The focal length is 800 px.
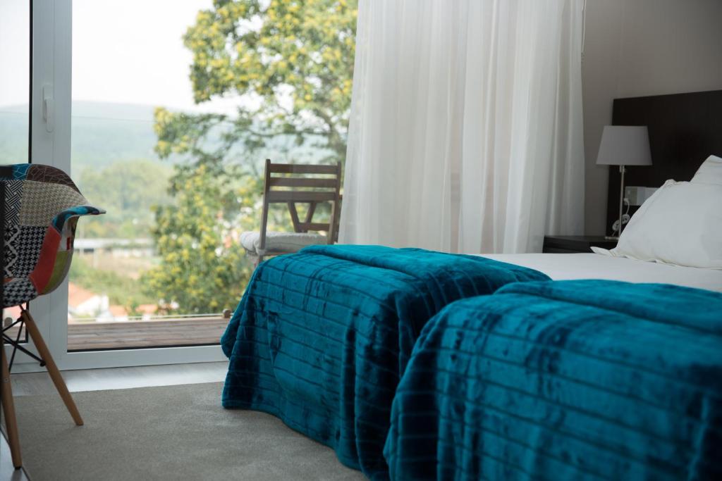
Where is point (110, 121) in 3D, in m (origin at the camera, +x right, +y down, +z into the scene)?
(-1.15, -0.55, 3.68)

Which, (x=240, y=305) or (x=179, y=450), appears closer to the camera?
(x=179, y=450)

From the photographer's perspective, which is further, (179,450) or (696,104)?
(696,104)

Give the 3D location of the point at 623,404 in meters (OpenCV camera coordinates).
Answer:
(0.47, 0.29, 1.43)

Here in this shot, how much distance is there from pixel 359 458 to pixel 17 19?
2489mm

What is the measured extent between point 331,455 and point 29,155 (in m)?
2.01

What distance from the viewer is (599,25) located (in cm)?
477

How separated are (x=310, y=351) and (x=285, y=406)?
342 millimetres

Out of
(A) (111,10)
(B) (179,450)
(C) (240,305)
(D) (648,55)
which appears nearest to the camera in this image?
(B) (179,450)

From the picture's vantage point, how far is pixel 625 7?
15.6 feet

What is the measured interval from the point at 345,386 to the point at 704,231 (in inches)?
74.0

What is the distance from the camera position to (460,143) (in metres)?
4.32

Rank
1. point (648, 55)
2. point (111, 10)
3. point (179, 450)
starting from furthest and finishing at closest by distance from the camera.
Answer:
point (648, 55)
point (111, 10)
point (179, 450)

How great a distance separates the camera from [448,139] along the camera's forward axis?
168 inches

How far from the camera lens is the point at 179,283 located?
12.9ft

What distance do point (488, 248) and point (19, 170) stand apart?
8.35 feet

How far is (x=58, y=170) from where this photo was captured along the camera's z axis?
2879mm

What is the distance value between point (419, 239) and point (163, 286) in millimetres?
1348

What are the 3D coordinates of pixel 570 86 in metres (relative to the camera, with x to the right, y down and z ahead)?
(1.19, -0.88, 4.55)

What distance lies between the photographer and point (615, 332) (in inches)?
62.6

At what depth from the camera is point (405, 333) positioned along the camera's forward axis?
216 cm

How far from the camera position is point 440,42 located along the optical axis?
4.20 meters
